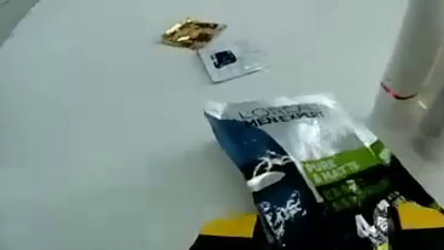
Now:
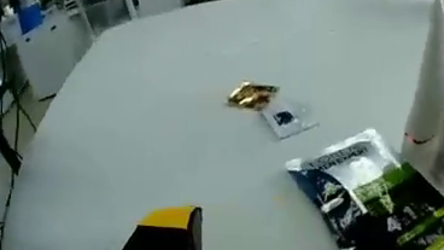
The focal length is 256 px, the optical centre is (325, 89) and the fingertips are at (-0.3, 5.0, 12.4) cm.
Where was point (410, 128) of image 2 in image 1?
[391, 78]
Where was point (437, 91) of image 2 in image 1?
[435, 25]
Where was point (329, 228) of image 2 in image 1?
[260, 219]
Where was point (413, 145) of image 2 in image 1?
[392, 103]
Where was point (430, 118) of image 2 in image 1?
[419, 67]
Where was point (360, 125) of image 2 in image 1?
[317, 86]
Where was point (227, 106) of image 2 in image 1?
[161, 45]
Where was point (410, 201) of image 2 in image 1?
[388, 192]
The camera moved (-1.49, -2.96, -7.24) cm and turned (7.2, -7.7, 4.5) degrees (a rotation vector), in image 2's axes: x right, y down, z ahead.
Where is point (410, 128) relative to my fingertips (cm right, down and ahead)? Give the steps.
Same point in image 1: (391, 78)
Lens distortion: too large to triangulate
Depth ≈ 24.8 cm
Right of the camera ≈ 8.7 cm
Down from the camera ≈ 4.0 cm
From the fingertips = (right, down, depth) − fingertips = (8.7, 4.0, 24.8) − (-0.3, 5.0, 12.4) = (9.0, -1.0, 12.4) cm
Would the fingertips close on that exact spot? no
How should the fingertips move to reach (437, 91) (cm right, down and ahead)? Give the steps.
Same point in image 1: (435, 25)
Lens distortion: too large to triangulate
Depth ≈ 21.1 cm
Right of the camera ≈ 9.9 cm
Down from the camera ≈ 0.1 cm
From the fingertips = (right, down, depth) − fingertips = (9.9, 0.1, 21.1) − (-0.3, 5.0, 12.4) = (10.2, -4.9, 8.7) cm
Would the fingertips close on that exact spot? no
